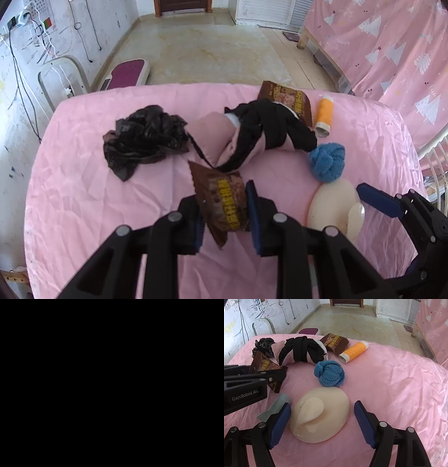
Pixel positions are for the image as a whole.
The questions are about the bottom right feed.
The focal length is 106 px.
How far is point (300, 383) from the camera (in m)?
0.150
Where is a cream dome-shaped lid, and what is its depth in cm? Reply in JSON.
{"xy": [321, 413], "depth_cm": 10.1}
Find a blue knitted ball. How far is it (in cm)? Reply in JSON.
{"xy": [330, 373], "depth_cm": 12.4}
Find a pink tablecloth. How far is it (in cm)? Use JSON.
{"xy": [398, 388], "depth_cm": 11.2}
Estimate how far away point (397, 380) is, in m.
0.119
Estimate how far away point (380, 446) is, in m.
0.049
